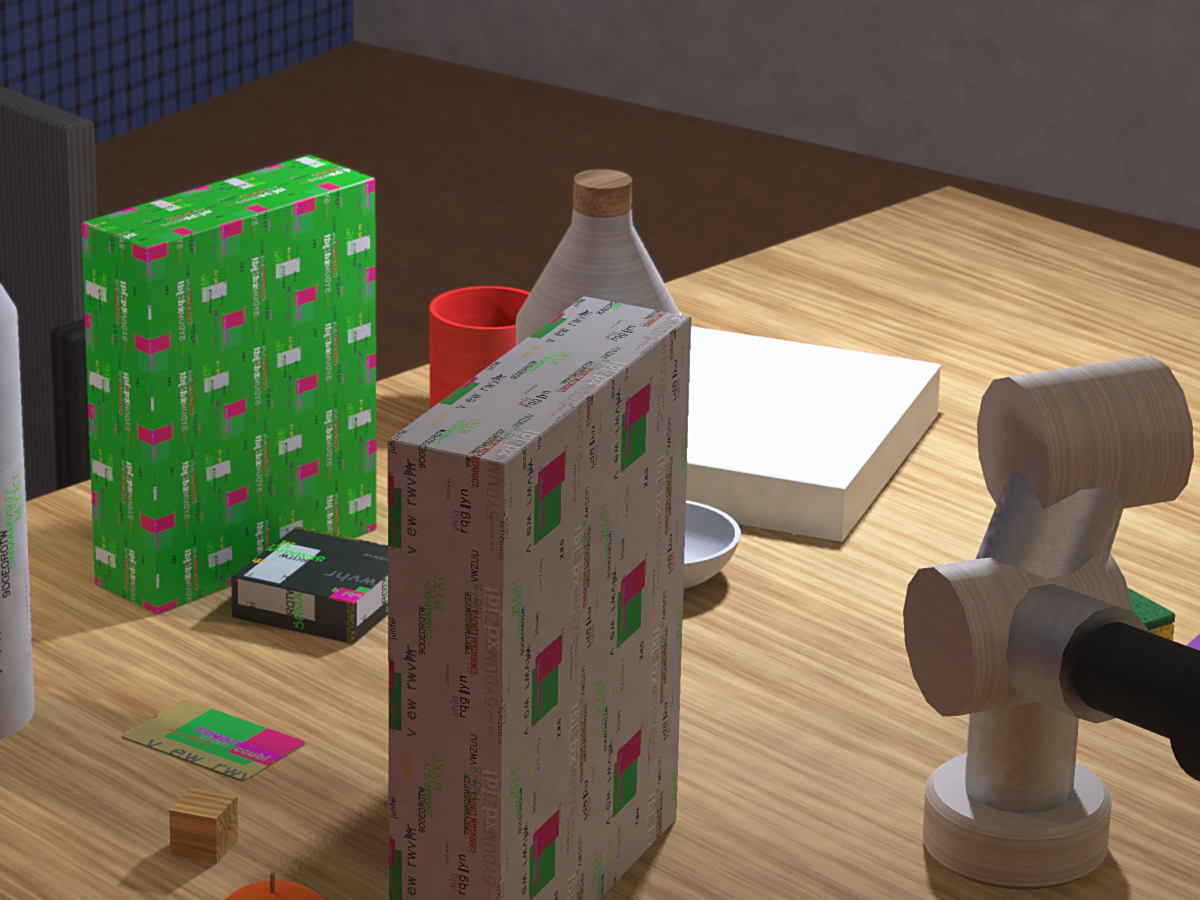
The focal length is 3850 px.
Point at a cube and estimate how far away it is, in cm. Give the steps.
Pixel: (203, 825)
Endpoints: (169, 818), (237, 831)
Size in pixels = sqrt((237 - 169)^2 + (831 - 818)^2) = 69 px
Physical size ≈ 3.6 cm
Distance = focal length * physical size / size in pixels = 3850 * 3.6 / 69 = 200.9 cm
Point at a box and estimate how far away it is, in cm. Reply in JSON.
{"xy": [315, 585], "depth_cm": 219.7}
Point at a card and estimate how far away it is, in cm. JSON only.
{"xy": [214, 739], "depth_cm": 207.8}
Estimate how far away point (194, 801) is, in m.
1.962
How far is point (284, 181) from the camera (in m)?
2.234
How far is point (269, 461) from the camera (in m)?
2.248
